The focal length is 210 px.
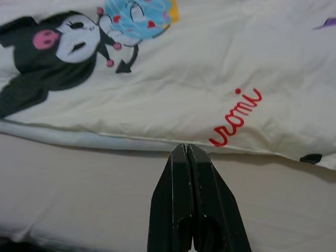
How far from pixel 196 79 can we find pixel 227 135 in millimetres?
80

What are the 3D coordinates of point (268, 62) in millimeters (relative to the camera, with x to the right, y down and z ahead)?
(123, -78, 259)

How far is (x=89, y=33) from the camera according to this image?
312mm

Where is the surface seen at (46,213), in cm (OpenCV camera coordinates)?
(-14.0, 10.0, 25.2)

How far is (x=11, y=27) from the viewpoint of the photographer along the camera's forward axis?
328 mm

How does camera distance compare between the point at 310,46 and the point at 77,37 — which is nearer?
the point at 310,46

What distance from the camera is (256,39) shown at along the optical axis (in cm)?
27.8

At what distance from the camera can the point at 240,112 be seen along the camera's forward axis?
0.241 metres

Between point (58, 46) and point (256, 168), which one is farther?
point (58, 46)

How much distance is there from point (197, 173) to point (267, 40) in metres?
0.262

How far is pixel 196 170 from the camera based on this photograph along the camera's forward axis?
7.9cm

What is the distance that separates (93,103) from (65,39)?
0.118 meters

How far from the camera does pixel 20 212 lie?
0.255 metres

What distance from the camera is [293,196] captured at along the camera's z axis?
0.238 metres

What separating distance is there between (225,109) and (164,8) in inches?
7.51

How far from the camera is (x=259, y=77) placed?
10.01 inches
